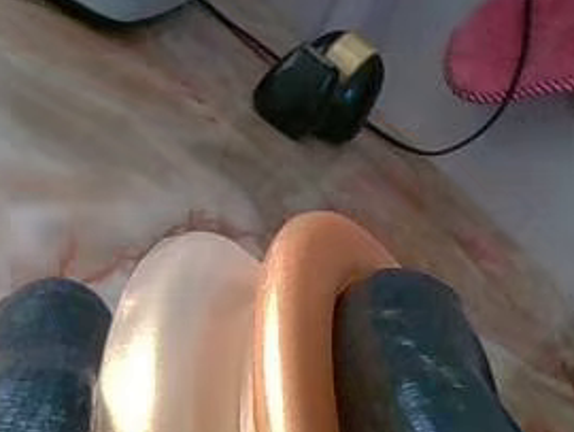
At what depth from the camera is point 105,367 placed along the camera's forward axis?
0.082 metres

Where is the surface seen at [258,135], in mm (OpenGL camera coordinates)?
(-19, 48, -536)

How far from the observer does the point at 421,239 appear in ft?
1.856

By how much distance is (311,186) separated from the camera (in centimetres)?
51.8

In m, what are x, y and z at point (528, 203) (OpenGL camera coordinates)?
(0.201, 0.009, -0.780)

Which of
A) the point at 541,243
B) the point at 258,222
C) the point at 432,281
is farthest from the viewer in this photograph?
the point at 541,243

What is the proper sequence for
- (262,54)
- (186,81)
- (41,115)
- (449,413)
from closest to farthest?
(449,413)
(41,115)
(186,81)
(262,54)

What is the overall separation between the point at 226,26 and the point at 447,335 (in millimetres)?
628

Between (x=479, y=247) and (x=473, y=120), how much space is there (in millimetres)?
191

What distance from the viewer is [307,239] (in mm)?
101

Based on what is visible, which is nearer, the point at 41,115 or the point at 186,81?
the point at 41,115

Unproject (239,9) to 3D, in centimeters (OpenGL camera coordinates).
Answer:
(-4.2, 17.3, -75.4)

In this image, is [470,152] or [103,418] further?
[470,152]

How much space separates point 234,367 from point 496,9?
0.707 m

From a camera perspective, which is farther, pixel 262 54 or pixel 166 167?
pixel 262 54

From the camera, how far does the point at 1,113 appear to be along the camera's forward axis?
35.9 centimetres

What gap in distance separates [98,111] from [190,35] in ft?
0.687

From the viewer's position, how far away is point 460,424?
72 mm

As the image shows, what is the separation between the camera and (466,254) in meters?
0.596

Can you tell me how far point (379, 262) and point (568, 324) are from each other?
20.84 inches

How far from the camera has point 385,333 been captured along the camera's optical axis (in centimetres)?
8.7

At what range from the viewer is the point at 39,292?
0.098 m
